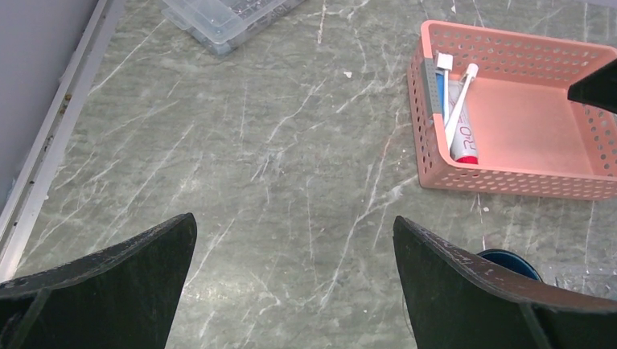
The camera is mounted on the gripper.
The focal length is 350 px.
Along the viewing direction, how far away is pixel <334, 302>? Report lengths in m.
0.368 m.
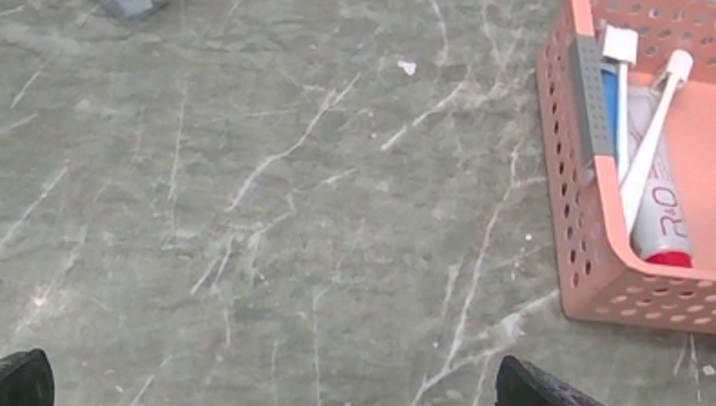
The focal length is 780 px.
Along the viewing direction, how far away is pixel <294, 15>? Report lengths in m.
0.524 m.
